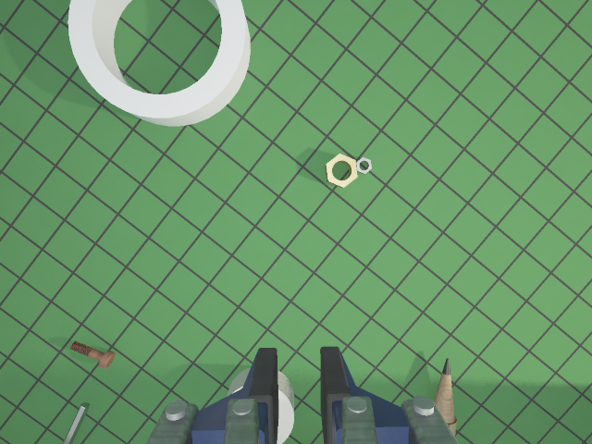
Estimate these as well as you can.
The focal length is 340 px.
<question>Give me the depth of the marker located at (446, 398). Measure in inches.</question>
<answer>Approximately 9.0 in</answer>
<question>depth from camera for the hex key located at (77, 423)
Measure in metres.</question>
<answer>Approximately 0.236 m</answer>
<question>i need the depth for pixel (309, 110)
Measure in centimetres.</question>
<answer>Approximately 22.5 cm</answer>
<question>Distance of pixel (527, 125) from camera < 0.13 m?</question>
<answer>No</answer>
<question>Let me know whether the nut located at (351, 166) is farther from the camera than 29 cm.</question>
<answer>No</answer>
